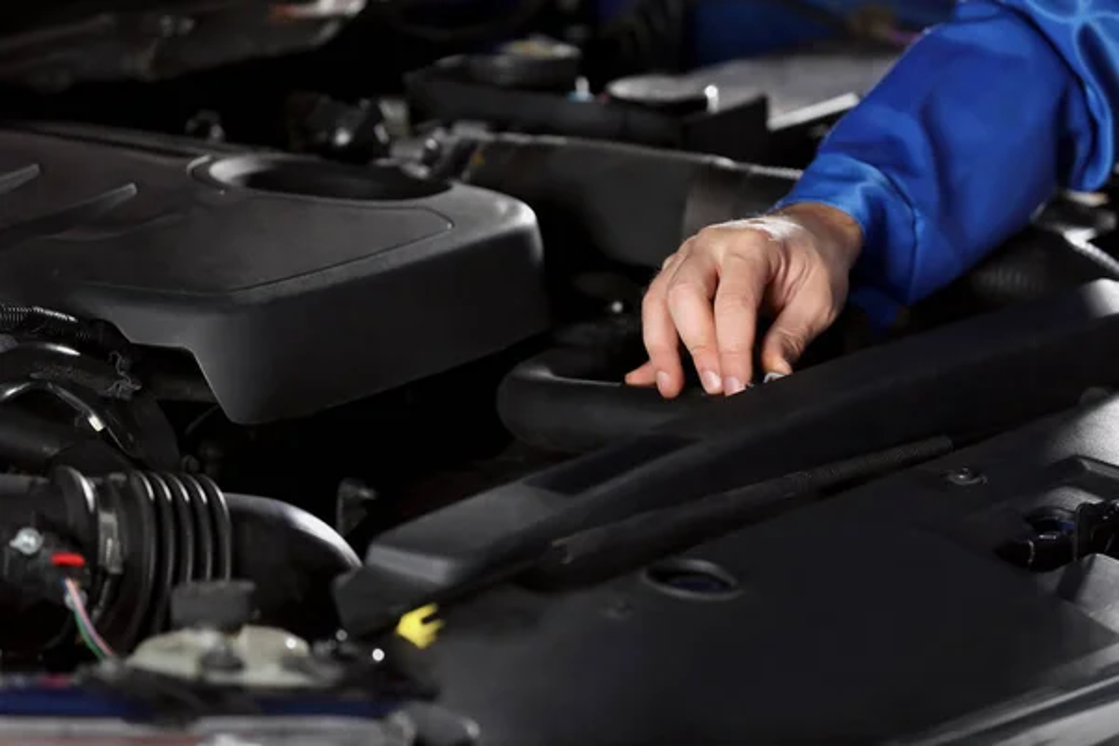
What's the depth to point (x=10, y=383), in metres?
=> Point (x=10, y=383) sits about 1.556 metres away.
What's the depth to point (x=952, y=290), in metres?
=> Point (x=952, y=290) sits about 1.963 metres away.
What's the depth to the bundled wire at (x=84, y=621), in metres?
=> The bundled wire at (x=84, y=621) sits about 1.322 metres away.
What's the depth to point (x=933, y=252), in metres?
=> Point (x=933, y=252) sits about 1.939 metres away.
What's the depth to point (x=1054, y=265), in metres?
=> Point (x=1054, y=265) sits about 1.894 metres away.
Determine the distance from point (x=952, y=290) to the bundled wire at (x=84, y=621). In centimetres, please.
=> Approximately 83.9 centimetres.
